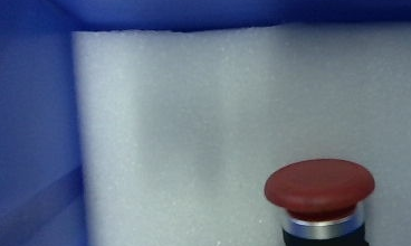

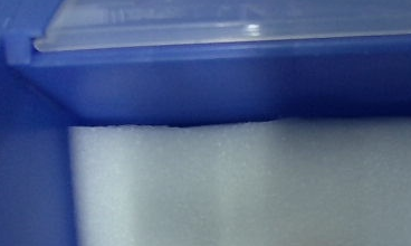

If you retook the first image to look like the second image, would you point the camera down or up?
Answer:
Up
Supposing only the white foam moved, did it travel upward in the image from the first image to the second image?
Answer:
No
